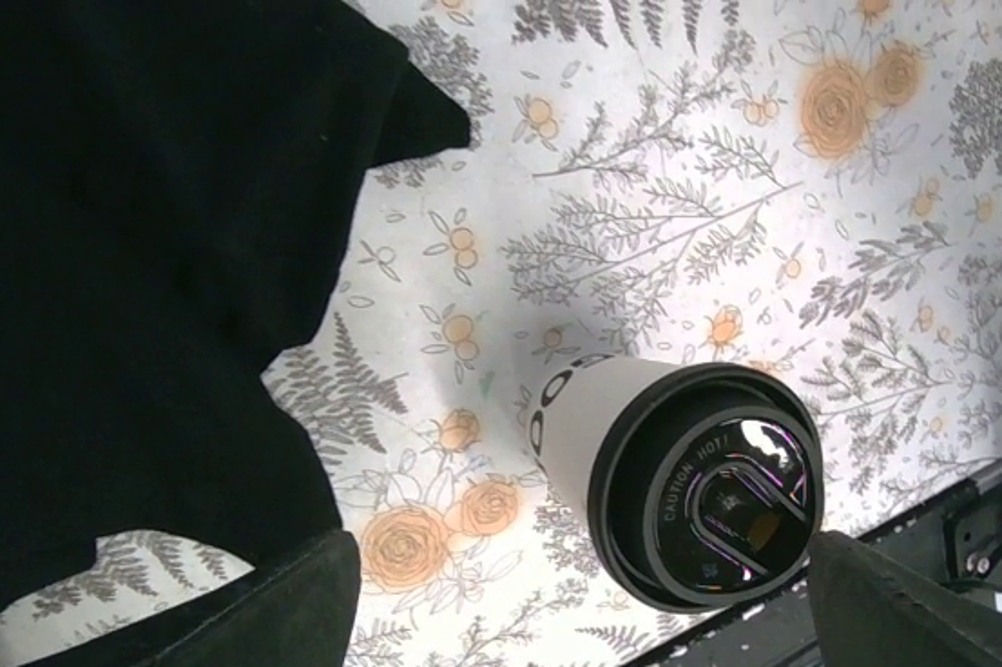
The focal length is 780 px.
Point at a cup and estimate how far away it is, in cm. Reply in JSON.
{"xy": [676, 450], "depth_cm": 24.3}
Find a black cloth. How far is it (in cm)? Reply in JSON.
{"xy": [105, 151], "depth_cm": 23.2}
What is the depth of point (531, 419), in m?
0.343
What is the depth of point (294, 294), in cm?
26.3
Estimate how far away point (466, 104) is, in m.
0.307
